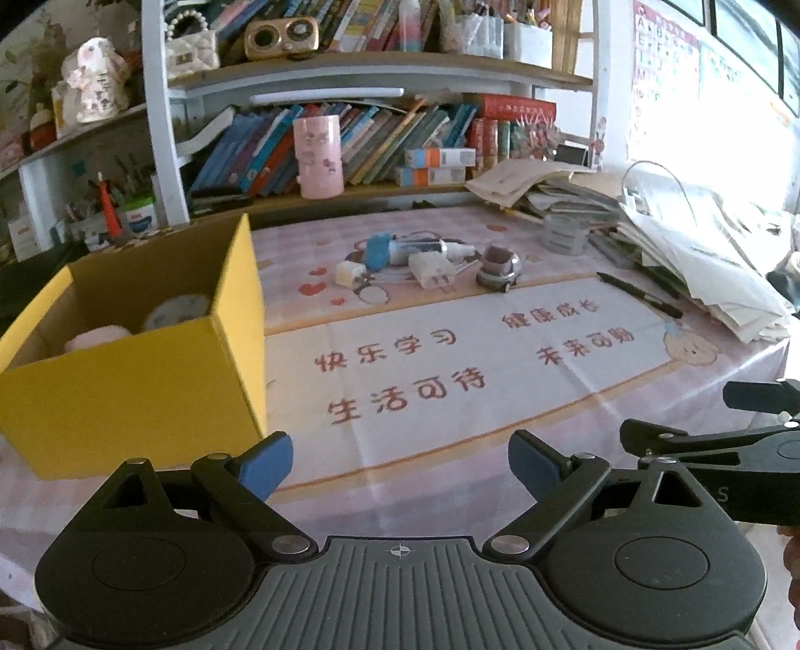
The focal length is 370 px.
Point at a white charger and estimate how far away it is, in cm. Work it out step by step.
Location: (430, 267)
Edge pixels: (410, 273), (456, 265)
Span in the image = sqrt((456 - 410)^2 + (273 - 265)^2) = 47 px
True span: about 5.6 cm
Distance = focal length * true span / span in the image = 370 * 5.6 / 47 = 44.1 cm
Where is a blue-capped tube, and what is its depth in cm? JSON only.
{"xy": [400, 249], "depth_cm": 47.3}
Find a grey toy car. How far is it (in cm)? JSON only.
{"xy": [499, 267], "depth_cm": 41.4}
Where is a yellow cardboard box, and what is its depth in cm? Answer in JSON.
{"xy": [139, 379], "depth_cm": 18.0}
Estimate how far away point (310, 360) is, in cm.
33.2
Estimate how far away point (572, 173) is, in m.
0.599
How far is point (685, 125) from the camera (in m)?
1.015
